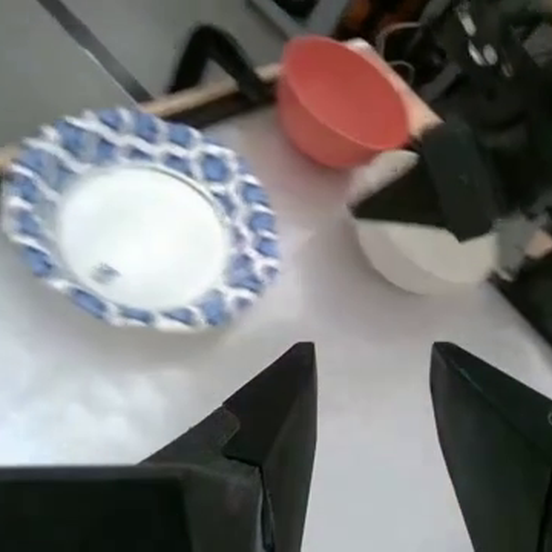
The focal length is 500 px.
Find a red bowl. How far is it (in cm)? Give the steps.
Pixel: (339, 100)
Opposite edges: (304, 37), (367, 162)
Apparent span = sqrt((367 - 304)^2 + (162 - 37)^2) = 140 px
Real span: about 14.4 cm
Depth = focal length * real span / apparent span = 500 * 14.4 / 140 = 51.4 cm
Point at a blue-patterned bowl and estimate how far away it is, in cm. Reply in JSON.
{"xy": [137, 216], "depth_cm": 38.3}
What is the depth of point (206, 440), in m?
0.064
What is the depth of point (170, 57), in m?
1.715
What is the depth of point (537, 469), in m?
0.061
